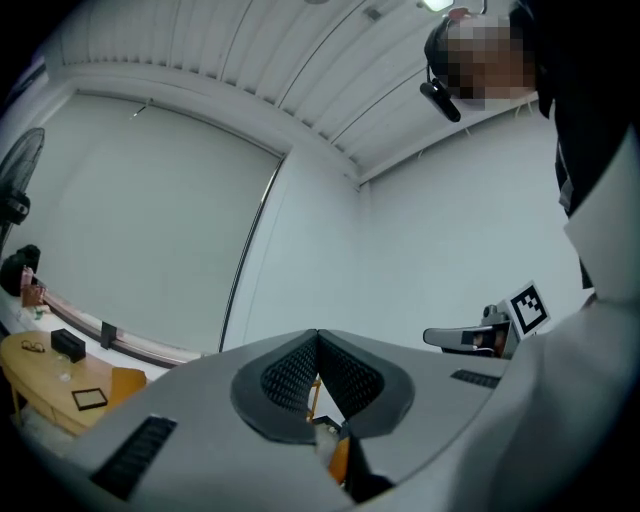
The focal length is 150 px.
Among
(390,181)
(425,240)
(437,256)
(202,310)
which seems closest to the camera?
(202,310)

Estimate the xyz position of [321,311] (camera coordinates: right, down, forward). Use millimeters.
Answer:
(28, 450, 1190)

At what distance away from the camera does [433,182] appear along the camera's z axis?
1.153 metres

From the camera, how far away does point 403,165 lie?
1496 mm

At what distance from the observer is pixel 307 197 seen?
1.337 m

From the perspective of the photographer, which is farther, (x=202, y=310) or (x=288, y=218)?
(x=288, y=218)

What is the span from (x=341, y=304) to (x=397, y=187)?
4.573 ft

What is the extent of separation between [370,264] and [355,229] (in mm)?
440

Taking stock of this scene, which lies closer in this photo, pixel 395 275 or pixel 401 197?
pixel 395 275

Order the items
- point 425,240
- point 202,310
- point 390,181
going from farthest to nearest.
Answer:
1. point 390,181
2. point 425,240
3. point 202,310

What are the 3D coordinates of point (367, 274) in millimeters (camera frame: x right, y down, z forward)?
(486, 178, 1440)

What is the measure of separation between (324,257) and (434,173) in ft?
4.517

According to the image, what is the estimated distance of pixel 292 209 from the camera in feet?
3.999

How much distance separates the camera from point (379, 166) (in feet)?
5.186

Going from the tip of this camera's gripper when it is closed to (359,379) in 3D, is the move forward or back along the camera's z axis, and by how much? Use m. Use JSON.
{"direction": "back", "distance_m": 0.046}

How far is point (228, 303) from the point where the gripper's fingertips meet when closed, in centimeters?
108.0

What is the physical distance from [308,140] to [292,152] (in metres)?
0.265

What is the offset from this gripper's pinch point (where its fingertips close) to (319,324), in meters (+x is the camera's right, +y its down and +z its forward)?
(0.003, 0.497, 1.046)

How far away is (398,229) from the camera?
1.335 metres

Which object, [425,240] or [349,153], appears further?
[349,153]

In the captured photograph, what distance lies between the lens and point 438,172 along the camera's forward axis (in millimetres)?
1123

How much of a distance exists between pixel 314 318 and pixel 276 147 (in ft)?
5.741

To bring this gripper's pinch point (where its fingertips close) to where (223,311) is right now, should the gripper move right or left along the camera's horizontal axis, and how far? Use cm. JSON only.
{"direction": "left", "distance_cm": 66.2}

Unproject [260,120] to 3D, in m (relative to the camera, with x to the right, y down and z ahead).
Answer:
(-0.563, -1.335, 1.127)

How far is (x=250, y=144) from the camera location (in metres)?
1.256

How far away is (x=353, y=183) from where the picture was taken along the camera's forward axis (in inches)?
72.66

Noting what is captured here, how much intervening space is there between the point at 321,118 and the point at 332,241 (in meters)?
1.381
